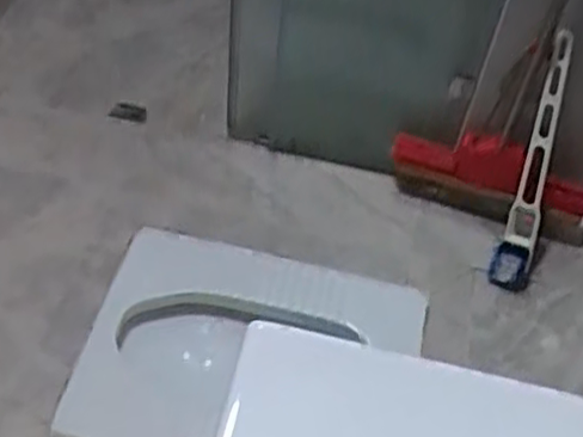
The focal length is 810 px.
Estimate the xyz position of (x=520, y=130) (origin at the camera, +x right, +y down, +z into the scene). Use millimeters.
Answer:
(403, -156, 1456)

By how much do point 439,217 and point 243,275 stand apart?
405 millimetres

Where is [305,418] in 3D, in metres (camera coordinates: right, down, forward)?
(0.008, 0.117, 0.478)

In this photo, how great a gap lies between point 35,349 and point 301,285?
19.52 inches

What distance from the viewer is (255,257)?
1.50m

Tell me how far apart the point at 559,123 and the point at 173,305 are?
75.1cm

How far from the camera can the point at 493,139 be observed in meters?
1.51

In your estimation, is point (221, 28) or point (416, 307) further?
point (221, 28)

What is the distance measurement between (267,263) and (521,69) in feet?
1.83

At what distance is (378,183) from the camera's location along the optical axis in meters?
1.59

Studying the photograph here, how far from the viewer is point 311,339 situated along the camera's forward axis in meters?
0.49

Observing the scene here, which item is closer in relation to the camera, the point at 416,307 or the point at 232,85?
the point at 416,307

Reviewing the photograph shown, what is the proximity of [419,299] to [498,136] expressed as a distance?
0.33m

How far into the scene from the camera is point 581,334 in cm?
148.8

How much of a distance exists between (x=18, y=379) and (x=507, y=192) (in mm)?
944

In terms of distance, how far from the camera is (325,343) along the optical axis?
48.9cm

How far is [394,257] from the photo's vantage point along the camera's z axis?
1.63 meters

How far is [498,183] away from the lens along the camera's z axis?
153.2 cm

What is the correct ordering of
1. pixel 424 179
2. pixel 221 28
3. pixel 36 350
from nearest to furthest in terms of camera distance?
pixel 36 350 < pixel 424 179 < pixel 221 28

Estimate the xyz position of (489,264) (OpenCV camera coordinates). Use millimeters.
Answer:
(370, 86, 1555)

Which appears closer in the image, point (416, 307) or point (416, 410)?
point (416, 410)

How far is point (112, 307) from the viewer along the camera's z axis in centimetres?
144.0

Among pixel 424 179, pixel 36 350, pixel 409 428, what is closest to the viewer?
pixel 409 428
